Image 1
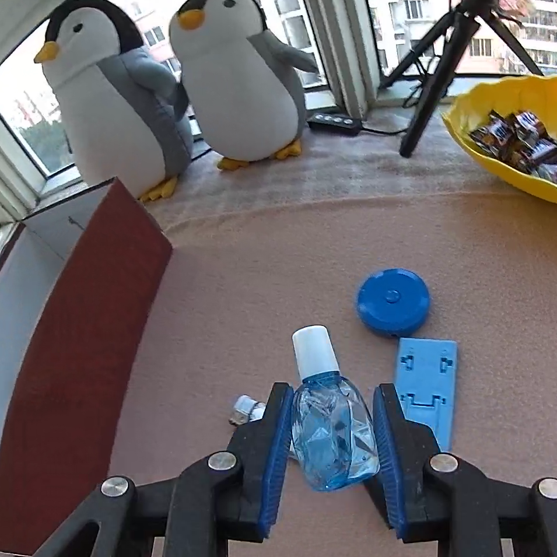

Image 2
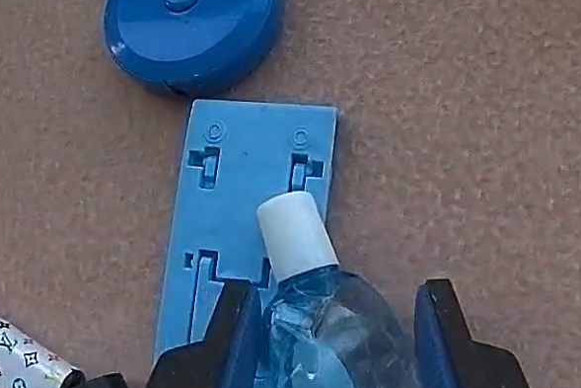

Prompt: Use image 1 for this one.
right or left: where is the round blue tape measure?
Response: right

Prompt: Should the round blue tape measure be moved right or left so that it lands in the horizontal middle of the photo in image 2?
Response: right

